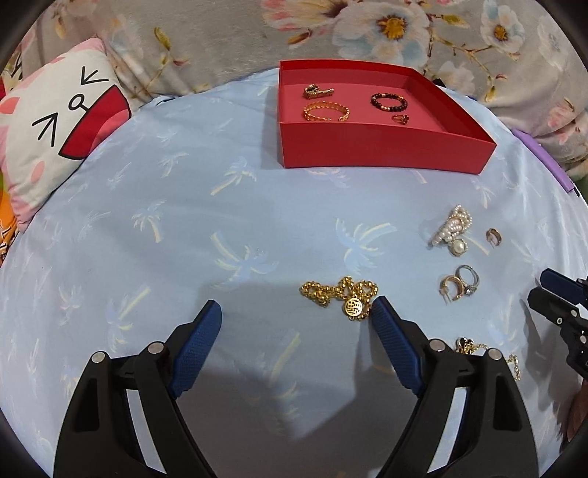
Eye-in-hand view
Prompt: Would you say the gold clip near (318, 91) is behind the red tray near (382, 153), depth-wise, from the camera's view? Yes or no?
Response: yes

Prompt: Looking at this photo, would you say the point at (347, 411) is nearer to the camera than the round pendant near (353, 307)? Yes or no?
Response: yes

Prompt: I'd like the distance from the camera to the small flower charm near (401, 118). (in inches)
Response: 9.9 in

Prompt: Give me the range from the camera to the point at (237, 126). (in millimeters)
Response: 259 mm

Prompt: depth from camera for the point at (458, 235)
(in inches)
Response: 5.8 in

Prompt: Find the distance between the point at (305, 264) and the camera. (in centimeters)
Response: 13.8 cm

